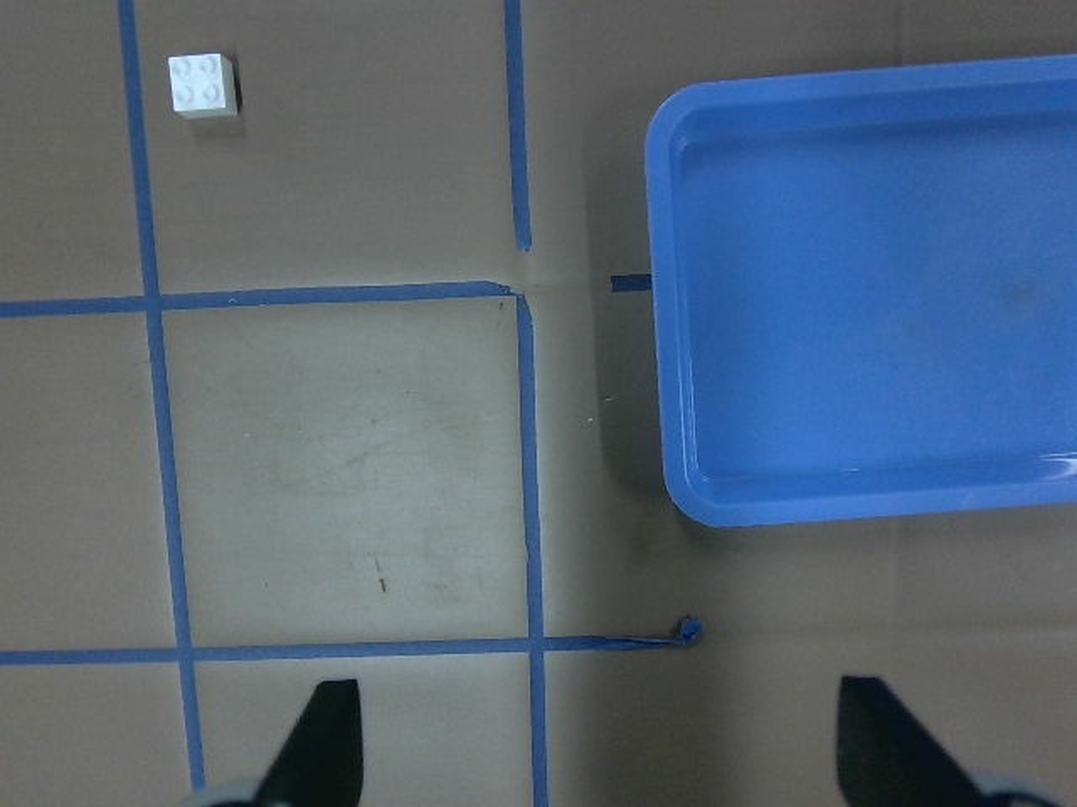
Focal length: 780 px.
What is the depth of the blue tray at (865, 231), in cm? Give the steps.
Real size ~ 26.3 cm
Opposite edges: (859, 73), (885, 513)
Size in pixels = sqrt((885 - 859)**2 + (513 - 73)**2) = 441 px
Distance from the camera = focal length * real size / size in pixels = 780 * 26.3 / 441 = 46.5 cm
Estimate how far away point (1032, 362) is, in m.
0.499
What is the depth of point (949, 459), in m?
0.508
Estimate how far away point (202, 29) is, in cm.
48.8
